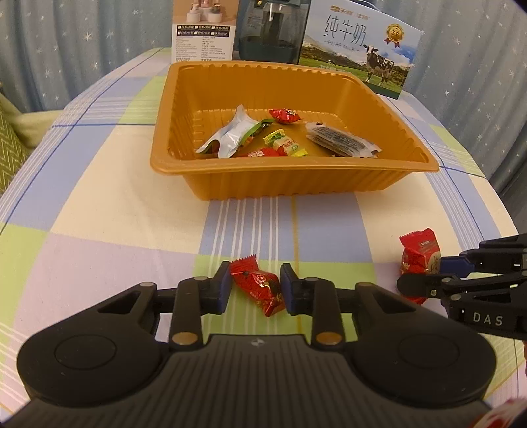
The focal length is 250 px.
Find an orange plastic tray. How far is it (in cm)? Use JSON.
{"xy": [202, 94], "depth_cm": 29.3}
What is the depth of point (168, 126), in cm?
17.4
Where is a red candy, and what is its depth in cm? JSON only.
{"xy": [262, 285], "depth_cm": 14.4}
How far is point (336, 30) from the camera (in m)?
0.395
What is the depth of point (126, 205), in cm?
19.9
